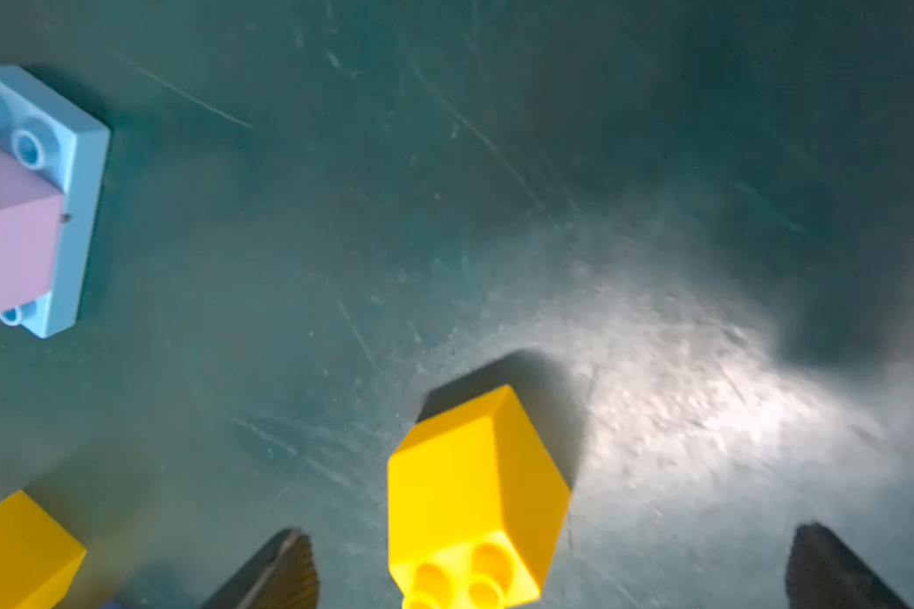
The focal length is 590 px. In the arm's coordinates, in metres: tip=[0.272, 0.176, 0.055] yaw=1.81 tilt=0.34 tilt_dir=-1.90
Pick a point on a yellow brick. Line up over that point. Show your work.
Yellow brick: at (476, 507)
Spot straight below the gripper: (590, 416)
Offset right in the image ≈ -0.018 m
Offset up in the image ≈ -0.008 m
Image right, in the arm's axes = (cos(yaw), sin(yaw)) = (cos(1.81), sin(1.81)) = (-0.237, 0.972)
Image up, in the arm's axes = (-sin(yaw), cos(yaw)) = (-0.972, -0.237)
Move = offset right · image right + offset up · image up = -0.018 · (-0.237, 0.972) + (-0.008) · (-0.972, -0.237) = (0.012, -0.016) m
Target = tip + move = (0.272, 0.176) + (0.012, -0.016) = (0.284, 0.160) m
Distance to move = √(0.012² + (-0.016)²) = 0.02000 m
Lined up before the move (within 0.02 m)? 0.02000 ≥ 0.02, so no
